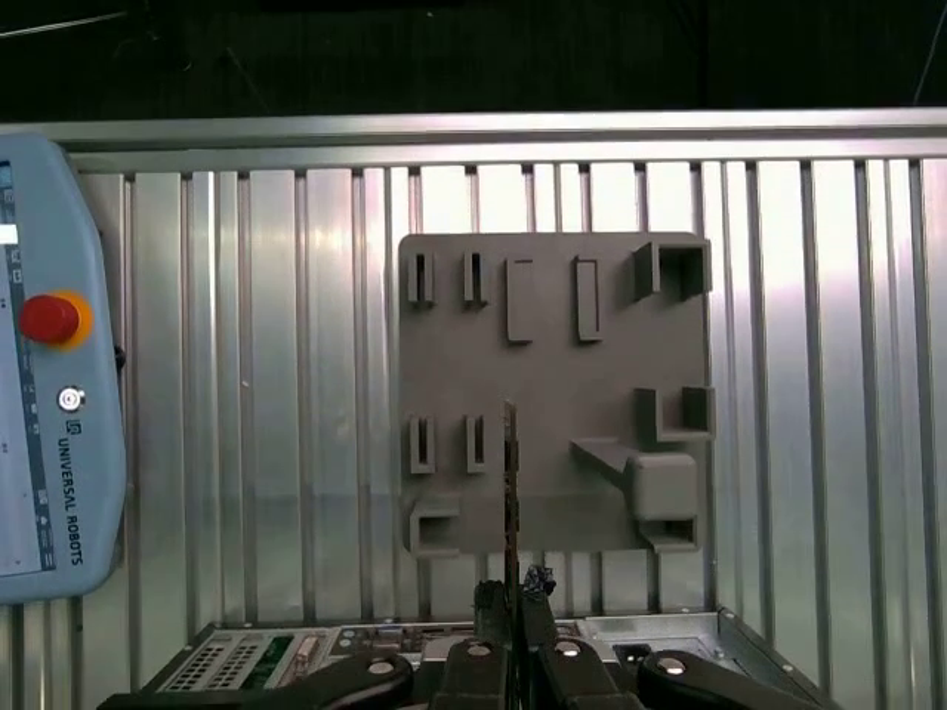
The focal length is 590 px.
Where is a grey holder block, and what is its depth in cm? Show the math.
Position in the image: (678, 420)
Edge pixels: (635, 415), (713, 415)
Size in the image = 713 - 635 = 78 px
Real size ~ 5.0 cm
Depth = focal length * real size / size in the image = 590 * 5.0 / 78 = 37.8 cm
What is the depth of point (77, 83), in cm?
120.5
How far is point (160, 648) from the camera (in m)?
0.40
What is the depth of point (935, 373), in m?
0.41
